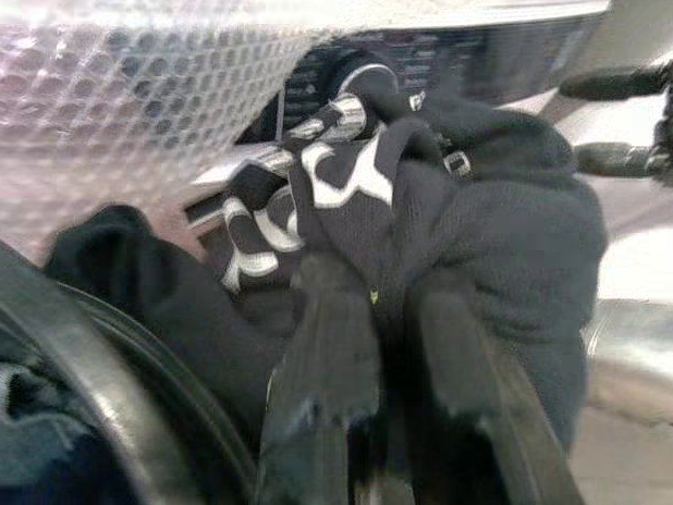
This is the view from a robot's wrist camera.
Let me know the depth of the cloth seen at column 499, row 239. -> Its depth is about 0.095 metres.
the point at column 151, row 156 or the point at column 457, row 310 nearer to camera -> The point at column 457, row 310, it seems.
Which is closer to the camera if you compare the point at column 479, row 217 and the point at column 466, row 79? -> Closer: the point at column 479, row 217
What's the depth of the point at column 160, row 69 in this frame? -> The point at column 160, row 69 sits about 0.166 metres away.
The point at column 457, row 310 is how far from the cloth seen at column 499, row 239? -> They're about 0.031 metres apart.
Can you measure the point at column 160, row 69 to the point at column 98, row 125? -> Just about 0.032 metres.
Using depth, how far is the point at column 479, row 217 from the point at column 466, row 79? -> 0.316 metres
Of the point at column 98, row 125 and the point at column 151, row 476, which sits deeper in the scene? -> The point at column 98, row 125 lies farther out.
